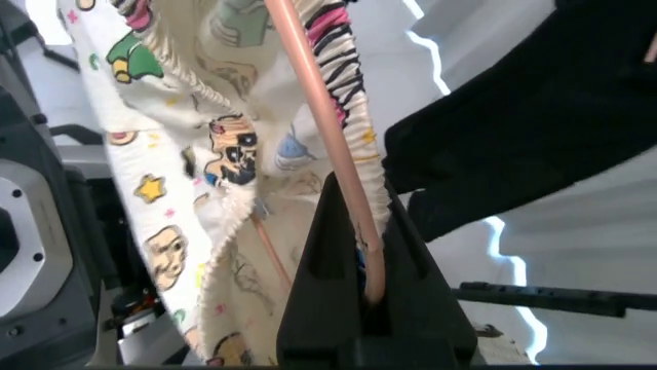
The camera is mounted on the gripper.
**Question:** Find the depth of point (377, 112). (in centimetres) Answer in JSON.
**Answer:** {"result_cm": 129}

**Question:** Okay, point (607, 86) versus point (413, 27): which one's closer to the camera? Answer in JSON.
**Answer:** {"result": "point (607, 86)"}

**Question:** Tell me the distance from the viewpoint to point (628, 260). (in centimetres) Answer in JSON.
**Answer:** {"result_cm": 99}

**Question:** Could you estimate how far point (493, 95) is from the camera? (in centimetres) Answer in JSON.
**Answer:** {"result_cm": 48}

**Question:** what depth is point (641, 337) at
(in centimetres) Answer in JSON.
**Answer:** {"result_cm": 99}

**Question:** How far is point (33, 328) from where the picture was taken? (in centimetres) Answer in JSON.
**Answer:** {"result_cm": 29}

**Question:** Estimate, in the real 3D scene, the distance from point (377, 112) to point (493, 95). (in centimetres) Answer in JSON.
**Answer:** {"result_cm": 82}

